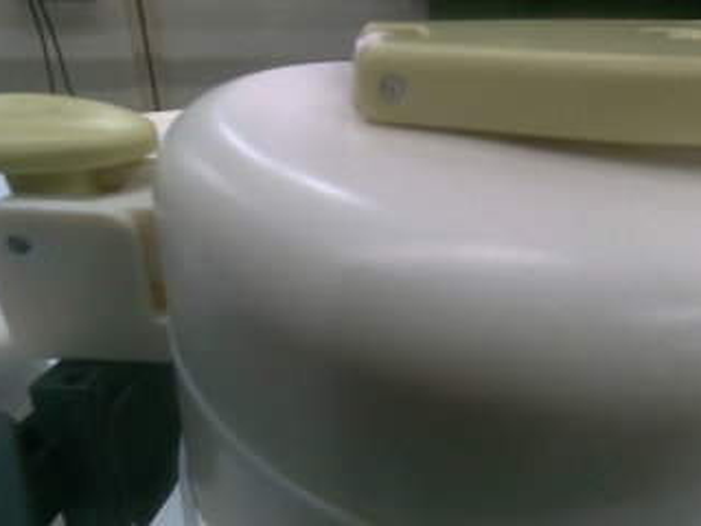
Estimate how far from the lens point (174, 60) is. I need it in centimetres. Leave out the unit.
136.7

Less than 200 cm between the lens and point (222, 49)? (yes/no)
Yes.

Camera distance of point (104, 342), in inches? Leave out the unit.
2.9

